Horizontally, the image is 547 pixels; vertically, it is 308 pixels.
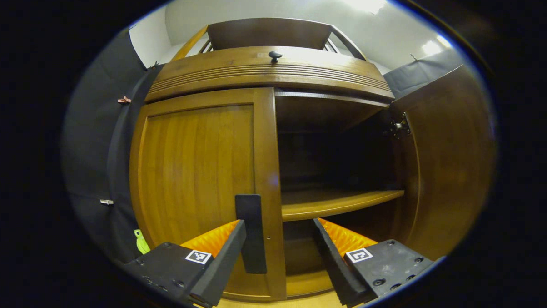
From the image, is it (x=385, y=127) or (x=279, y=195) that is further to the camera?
(x=385, y=127)

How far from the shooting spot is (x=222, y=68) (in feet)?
0.749

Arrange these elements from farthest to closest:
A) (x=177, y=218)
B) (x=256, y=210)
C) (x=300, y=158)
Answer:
(x=300, y=158) → (x=177, y=218) → (x=256, y=210)

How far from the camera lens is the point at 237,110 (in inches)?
8.10

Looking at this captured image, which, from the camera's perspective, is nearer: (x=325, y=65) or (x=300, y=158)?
(x=325, y=65)

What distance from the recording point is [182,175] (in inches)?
7.21

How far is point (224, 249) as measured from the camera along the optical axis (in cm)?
8.4

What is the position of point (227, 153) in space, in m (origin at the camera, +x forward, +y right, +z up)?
(0.191, -0.062, 0.001)

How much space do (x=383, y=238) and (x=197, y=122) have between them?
502mm

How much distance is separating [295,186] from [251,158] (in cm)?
39.1

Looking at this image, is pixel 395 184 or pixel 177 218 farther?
pixel 395 184

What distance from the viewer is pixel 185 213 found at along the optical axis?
0.564 feet

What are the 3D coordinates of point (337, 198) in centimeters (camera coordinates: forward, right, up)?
(29.2, 14.4, -11.4)

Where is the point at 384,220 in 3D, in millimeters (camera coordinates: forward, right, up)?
(253, 283, -195)

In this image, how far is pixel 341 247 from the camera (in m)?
0.077

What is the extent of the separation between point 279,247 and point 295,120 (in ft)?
1.098

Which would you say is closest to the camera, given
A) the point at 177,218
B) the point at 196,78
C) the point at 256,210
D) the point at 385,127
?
the point at 256,210

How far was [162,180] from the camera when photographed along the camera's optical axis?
0.587ft

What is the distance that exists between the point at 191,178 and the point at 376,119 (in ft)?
1.405

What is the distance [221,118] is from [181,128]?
0.071 metres

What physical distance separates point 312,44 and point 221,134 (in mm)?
783

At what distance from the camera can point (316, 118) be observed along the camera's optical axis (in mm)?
364

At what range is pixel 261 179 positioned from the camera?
0.183 meters
